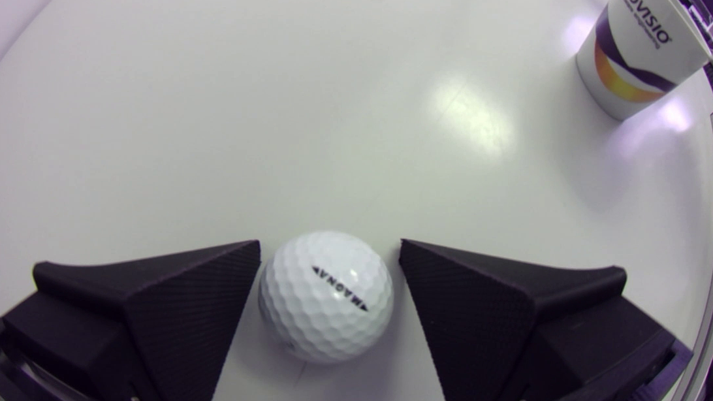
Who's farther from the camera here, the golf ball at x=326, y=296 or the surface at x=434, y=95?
surface at x=434, y=95
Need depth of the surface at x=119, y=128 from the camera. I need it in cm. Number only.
12.4
